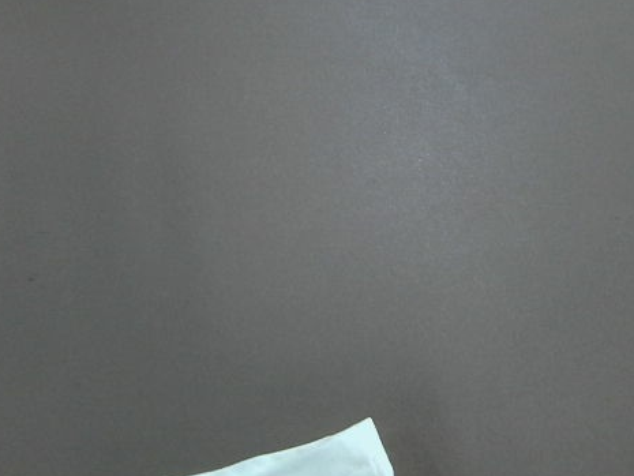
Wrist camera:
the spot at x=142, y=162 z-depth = 11.4in
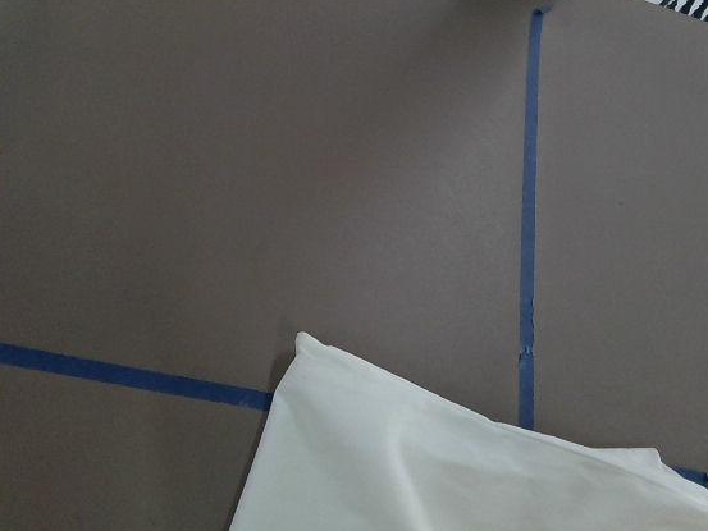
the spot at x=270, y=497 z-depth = 12.0in
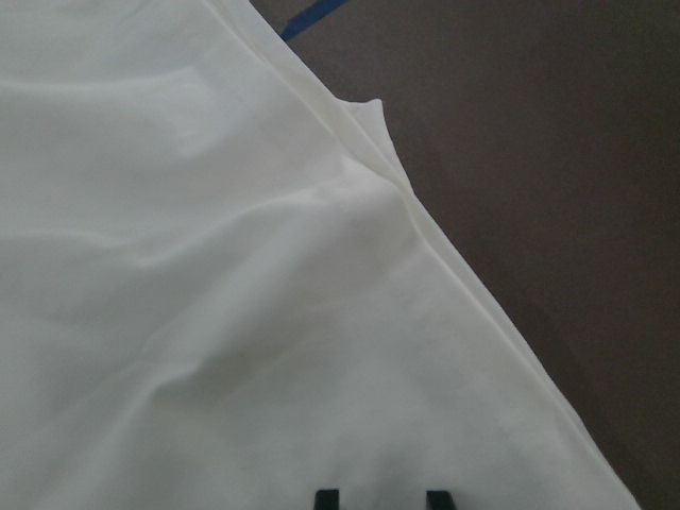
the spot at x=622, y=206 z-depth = 7.0in
